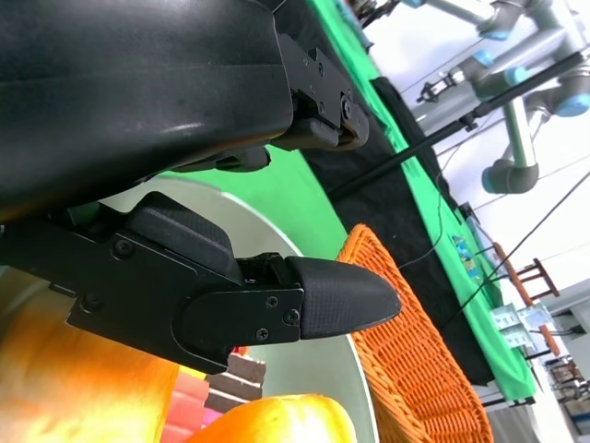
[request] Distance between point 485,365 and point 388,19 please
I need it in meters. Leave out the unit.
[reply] 1.44
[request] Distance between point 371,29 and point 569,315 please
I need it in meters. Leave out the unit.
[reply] 1.44
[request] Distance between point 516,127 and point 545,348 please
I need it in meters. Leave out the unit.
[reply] 0.72
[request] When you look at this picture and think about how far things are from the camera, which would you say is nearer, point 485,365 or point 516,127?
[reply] point 485,365
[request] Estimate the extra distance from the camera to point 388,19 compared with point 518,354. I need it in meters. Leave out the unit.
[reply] 0.68
